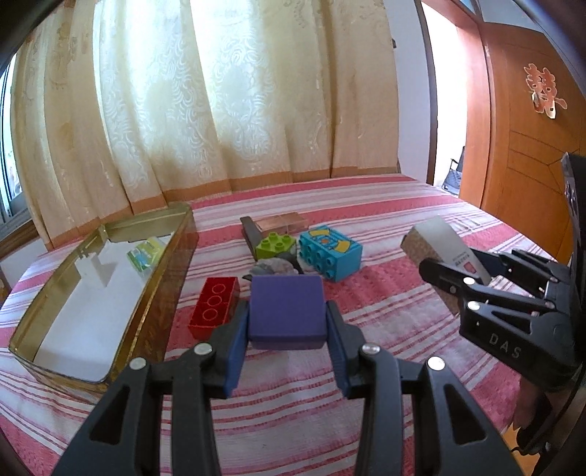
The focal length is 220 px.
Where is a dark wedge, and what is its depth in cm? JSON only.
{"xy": [251, 233], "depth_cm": 28.2}
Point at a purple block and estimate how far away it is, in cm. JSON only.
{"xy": [288, 311], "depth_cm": 10.7}
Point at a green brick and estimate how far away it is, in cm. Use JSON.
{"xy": [275, 244], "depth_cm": 21.9}
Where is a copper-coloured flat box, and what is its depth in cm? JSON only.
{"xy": [282, 223], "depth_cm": 31.1}
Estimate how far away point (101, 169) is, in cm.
34.5
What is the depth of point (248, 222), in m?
0.31
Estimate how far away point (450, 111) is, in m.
2.39
